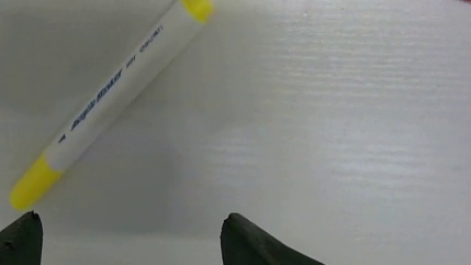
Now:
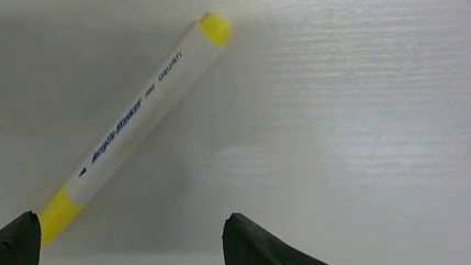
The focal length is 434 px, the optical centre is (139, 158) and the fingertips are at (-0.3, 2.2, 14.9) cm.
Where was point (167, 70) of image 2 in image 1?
[148, 43]
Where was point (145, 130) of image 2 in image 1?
[126, 100]
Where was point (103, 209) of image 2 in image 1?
[81, 177]
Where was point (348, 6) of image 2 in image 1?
out of view
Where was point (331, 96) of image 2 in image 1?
[306, 78]
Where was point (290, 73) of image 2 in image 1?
[268, 54]
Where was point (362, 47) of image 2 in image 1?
[337, 33]
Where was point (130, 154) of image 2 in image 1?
[110, 123]
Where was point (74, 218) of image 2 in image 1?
[53, 184]
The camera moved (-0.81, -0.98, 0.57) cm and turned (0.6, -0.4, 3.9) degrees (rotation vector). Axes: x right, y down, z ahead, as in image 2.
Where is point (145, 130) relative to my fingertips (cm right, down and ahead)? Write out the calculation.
In image 1: (126, 100)
Lens distortion: small
Corrected for the turn = (126, 100) rotated by (-0.6, 0.4, -3.9) degrees = (125, 106)
Parallax in y = 106 − 130 = -24 px
Pixels from centre = 106 − 158 = -52 px
Depth = (focal length × move down − pixels from centre × move ahead) / parallax = (434 × (-0.98) − (-52) × 0.57) / (-24) = (-425.32 − (-29.64)) / (-24) = -395.68 / (-24) = 16.5 cm
Right of the camera = (x − centre x) × depth / focal length = (145 − 139) × 16.5 / 434 = 0.2 cm
Down from the camera = (y − centre y) × depth / focal length = (130 − 158) × 16.5 / 434 = -1.1 cm
Offset = (right, down, depth) − fingertips = (0.2, -1.1, 16.5) − (-0.3, 2.2, 14.9) = (0.5, -3.3, 1.6) cm
Is that point where the fingertips would close? no
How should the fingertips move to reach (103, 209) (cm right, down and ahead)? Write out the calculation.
In image 1: (81, 177)
Lens distortion: small
Corrected for the turn = (81, 177) rotated by (-0.6, 0.4, -3.9) degrees = (86, 185)
Parallax in y = 185 − 209 = -24 px
Pixels from centre = 185 − 158 = 27 px
Depth = (focal length × move down − pixels from centre × move ahead) / parallax = (434 × (-0.98) − 27 × 0.57) / (-24) = (-425.32 − 15.39) / (-24) = -440.71 / (-24) = 18.4 cm
Right of the camera = (x − centre x) × depth / focal length = (103 − 139) × 18.4 / 434 = -1.5 cm
Down from the camera = (y − centre y) × depth / focal length = (209 − 158) × 18.4 / 434 = 2.2 cm
Offset = (right, down, depth) − fingertips = (-1.5, 2.2, 18.4) − (-0.3, 2.2, 14.9) = (-1.2, 0.0, 3.5) cm
Is that point where the fingertips would close? no
